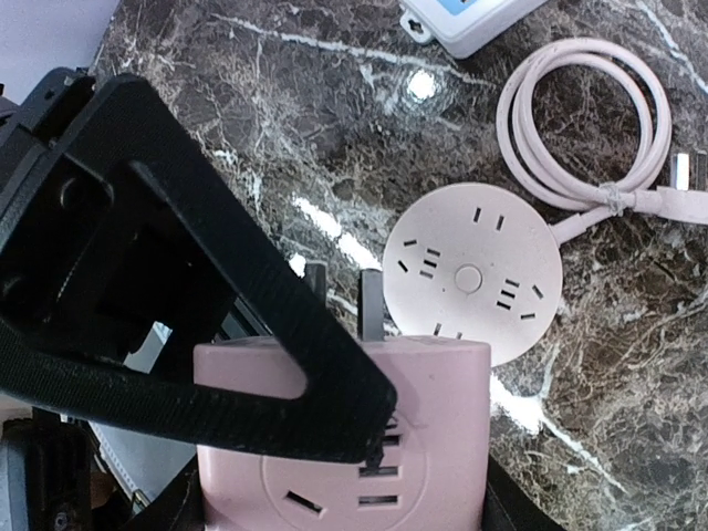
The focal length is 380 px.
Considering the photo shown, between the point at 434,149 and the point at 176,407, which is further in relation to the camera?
the point at 434,149

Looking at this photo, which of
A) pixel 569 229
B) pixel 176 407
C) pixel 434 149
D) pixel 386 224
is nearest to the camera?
pixel 176 407

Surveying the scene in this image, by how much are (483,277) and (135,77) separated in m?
0.18

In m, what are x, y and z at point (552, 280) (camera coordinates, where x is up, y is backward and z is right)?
(-0.007, -0.171, 0.104)

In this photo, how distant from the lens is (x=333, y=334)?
63mm

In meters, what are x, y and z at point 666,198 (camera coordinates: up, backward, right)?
(0.033, -0.137, 0.158)

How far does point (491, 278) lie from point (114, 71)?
51.4 centimetres

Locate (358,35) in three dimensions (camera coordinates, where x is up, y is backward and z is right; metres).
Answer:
(0.163, -0.234, 0.011)

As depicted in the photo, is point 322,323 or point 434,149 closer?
point 322,323

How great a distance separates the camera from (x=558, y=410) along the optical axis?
0.20m

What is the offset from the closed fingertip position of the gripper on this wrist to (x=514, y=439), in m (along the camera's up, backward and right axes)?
(-0.061, -0.119, 0.111)

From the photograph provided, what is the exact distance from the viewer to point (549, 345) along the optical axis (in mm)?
199

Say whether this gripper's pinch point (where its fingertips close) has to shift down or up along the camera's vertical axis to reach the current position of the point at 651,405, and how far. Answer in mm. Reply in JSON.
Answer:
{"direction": "down", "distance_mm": 33}

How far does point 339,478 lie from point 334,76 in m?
0.25

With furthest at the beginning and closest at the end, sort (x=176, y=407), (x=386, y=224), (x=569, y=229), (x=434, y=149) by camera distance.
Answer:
(x=386, y=224), (x=434, y=149), (x=569, y=229), (x=176, y=407)

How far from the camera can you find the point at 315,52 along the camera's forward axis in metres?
0.25

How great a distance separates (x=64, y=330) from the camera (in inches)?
2.30

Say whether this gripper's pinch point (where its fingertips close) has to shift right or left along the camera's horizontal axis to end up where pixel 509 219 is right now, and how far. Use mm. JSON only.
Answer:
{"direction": "right", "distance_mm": 83}

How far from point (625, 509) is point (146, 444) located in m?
0.54

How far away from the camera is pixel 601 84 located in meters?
0.17

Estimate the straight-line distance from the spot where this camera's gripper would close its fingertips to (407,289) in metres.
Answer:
0.13

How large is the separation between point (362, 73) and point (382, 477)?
242 mm

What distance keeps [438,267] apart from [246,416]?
15.8 cm

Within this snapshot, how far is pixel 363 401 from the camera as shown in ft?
0.21

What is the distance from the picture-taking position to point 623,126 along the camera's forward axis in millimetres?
164

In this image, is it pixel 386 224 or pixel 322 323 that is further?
pixel 386 224

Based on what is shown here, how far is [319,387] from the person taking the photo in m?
0.06
